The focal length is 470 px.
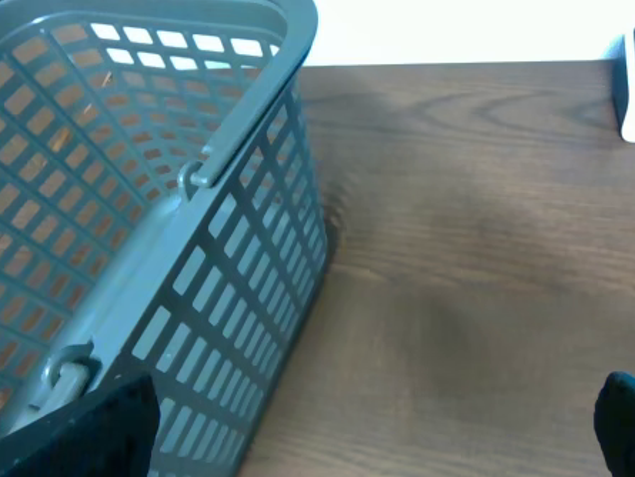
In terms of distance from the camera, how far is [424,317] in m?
0.452

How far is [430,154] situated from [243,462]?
15.32 inches

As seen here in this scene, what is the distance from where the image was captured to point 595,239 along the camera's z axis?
44.7 centimetres

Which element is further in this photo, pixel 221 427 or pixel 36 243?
pixel 36 243

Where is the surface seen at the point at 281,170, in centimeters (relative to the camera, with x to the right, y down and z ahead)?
(-2.3, -4.6, 32.0)

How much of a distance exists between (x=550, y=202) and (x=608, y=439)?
0.449 metres

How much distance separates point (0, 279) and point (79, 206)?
0.096 meters

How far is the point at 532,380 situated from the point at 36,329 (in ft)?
1.575

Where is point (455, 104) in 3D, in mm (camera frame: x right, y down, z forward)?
(183, -176, 592)

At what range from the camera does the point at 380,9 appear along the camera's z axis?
0.598m

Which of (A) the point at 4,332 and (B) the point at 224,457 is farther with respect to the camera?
(A) the point at 4,332

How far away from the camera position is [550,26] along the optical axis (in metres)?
0.556

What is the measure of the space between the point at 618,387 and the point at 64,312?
1.737ft

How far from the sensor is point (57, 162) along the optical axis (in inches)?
18.15

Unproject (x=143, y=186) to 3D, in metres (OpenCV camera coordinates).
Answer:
(-0.198, -0.060, 0.560)

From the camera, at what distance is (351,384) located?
1.435 ft

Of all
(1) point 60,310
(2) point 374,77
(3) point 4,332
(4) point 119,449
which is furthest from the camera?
(2) point 374,77

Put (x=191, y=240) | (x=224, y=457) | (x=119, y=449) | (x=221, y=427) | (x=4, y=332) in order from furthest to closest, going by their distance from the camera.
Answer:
(x=4, y=332), (x=224, y=457), (x=221, y=427), (x=191, y=240), (x=119, y=449)

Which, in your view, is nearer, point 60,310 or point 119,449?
point 119,449

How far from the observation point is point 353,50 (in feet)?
2.174

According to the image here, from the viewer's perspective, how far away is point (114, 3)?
37.8 cm

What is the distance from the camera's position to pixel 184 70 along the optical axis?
40.6 cm

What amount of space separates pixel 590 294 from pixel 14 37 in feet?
1.813
